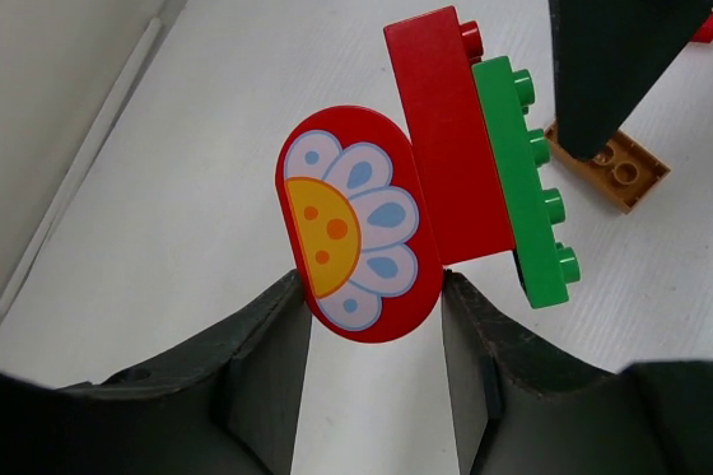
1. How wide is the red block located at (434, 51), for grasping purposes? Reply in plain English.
roughly 1.9 cm
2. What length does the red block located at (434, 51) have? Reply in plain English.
It comes to about 6.2 cm.
